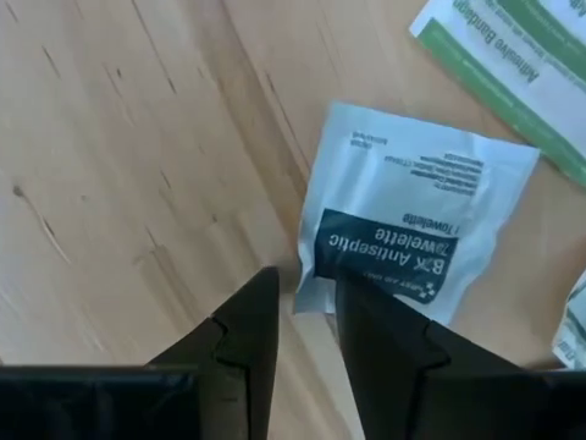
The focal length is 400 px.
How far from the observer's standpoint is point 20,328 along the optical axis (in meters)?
0.104

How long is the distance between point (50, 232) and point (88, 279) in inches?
0.61

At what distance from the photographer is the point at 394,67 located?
10.0cm

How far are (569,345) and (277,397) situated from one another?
0.088 metres

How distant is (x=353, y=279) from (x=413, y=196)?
0.028 m

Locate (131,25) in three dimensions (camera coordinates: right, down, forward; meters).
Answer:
(-0.038, -0.046, 0.091)

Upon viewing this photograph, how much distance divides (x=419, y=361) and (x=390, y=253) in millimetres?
48

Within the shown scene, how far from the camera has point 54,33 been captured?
0.294 feet

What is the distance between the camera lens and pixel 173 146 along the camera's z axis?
9.8cm

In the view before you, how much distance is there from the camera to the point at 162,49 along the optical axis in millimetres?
93

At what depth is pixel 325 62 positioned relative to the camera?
9.8 centimetres

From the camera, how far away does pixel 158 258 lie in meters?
0.104

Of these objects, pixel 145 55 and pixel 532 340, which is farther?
pixel 532 340

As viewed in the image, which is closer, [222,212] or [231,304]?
[231,304]

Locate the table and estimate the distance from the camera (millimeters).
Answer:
[68,146], 96 millimeters

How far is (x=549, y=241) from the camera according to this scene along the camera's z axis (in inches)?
4.50

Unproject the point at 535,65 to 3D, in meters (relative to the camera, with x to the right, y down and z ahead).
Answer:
(0.061, -0.039, 0.101)

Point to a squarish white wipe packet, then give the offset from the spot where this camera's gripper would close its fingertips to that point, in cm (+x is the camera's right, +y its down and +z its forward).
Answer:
(410, 220), offset (2.5, -2.0, -0.3)
